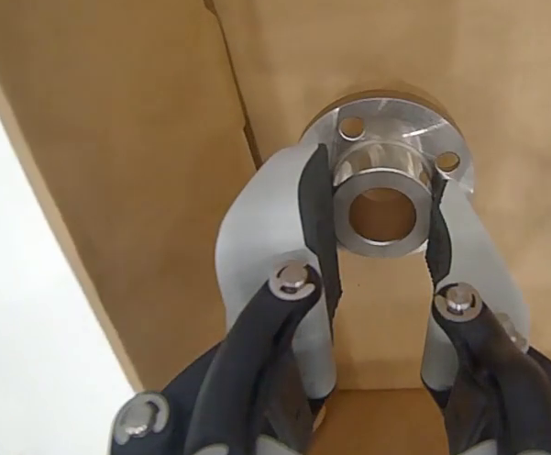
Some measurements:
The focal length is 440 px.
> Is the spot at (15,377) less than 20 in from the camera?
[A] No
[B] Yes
B
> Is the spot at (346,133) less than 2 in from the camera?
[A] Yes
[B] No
B
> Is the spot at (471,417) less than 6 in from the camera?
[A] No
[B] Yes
B
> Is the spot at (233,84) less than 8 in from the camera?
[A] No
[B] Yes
B
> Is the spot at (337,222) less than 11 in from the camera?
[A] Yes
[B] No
A
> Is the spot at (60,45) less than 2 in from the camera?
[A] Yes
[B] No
B
